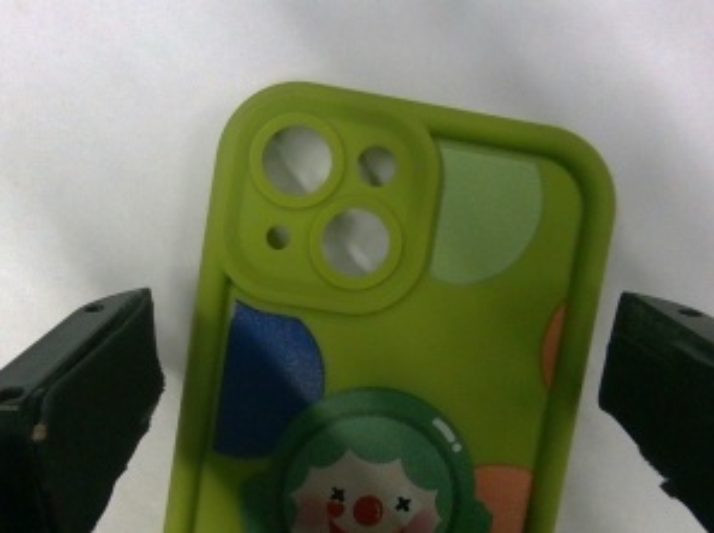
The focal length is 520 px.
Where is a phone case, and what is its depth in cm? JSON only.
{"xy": [409, 222], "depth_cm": 9.7}
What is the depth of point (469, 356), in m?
0.10
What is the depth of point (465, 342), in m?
0.10
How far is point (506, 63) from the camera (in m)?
0.11
